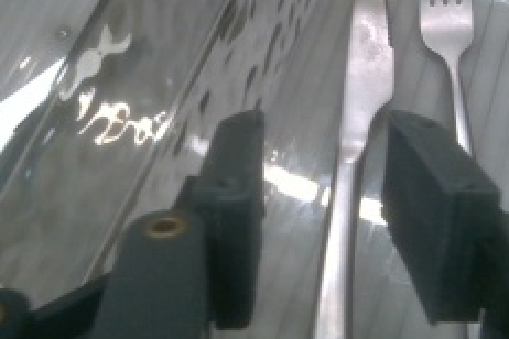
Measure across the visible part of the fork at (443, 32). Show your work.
True span ~ 2.3 cm
Edges: (421, 33), (472, 31)
Span in the image = sqrt((472 - 421)**2 + (33 - 31)**2) = 51 px
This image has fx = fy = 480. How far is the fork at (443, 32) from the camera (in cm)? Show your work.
Depth = focal length * true span / span in the image = 480 * 2.3 / 51 = 21.6 cm
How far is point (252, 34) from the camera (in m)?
0.172
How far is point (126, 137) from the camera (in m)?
0.189
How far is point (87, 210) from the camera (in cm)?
17.8
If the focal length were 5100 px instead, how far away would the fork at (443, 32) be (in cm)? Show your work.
Depth = focal length * true span / span in the image = 5100 * 2.3 / 51 = 230.0 cm
